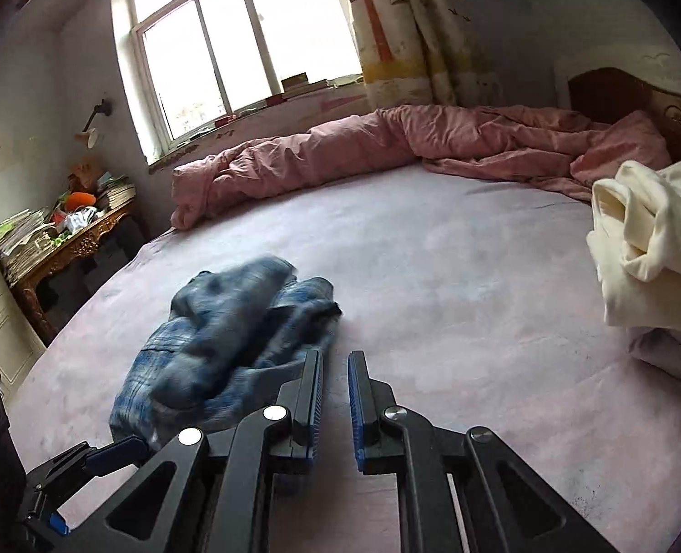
i need the depth for point (253,110)
(Unit: m) Round it.
1.11
Give an estimate of the distance between point (460,371) and point (550,363). (Unit: m) Round it.
0.09
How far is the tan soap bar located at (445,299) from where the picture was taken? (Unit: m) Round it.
Not found.
Which is the more faraway one, point (366,463) or the rumpled pink quilt located at (426,135)?
rumpled pink quilt located at (426,135)
